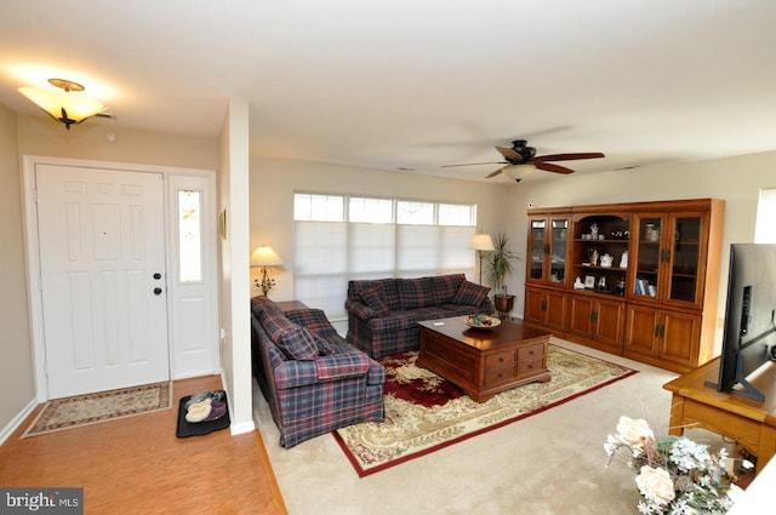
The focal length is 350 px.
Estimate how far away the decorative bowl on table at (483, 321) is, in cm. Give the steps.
Opposite edges: (465, 321), (501, 322)
Actual size ≈ 38.8 cm
Size in pixels = sqrt((501 - 465)^2 + (322 - 321)^2) = 36 px
Distance from the camera = focal length * actual size / size in pixels = 350 * 38.8 / 36 = 377.2 cm
